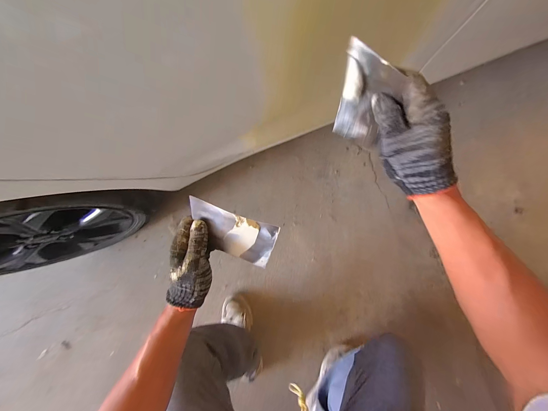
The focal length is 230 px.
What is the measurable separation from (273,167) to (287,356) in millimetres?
690

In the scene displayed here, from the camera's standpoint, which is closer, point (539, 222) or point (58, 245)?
point (58, 245)

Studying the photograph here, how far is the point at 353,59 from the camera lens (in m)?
0.250

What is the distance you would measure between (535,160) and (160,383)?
1.487 metres

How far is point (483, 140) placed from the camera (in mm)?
924

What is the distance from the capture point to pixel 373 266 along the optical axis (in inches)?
35.08

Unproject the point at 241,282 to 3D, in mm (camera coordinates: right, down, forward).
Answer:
(-117, 275, 831)

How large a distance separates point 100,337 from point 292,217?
74.6cm

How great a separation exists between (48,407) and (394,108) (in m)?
1.086

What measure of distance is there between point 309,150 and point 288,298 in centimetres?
58.1

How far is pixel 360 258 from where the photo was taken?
0.897 meters

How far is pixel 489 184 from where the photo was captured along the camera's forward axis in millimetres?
915

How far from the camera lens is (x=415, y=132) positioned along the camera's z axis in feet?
0.769

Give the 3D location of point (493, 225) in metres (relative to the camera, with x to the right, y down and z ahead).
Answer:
(0.879, 0.080, 0.932)

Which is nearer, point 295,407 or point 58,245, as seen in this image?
point 58,245

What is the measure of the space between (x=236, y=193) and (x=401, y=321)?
0.767 m

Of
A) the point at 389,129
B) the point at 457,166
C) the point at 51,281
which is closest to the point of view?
the point at 389,129

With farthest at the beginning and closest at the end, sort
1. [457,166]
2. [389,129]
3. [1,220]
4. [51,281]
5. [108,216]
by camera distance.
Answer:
[457,166]
[51,281]
[108,216]
[1,220]
[389,129]

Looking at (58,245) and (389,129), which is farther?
(58,245)

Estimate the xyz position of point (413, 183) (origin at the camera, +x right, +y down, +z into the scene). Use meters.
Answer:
(0.149, -0.023, 0.249)

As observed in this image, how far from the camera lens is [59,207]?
19.03 inches

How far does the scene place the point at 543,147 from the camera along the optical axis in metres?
0.965

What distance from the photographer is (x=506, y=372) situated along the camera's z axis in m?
0.252
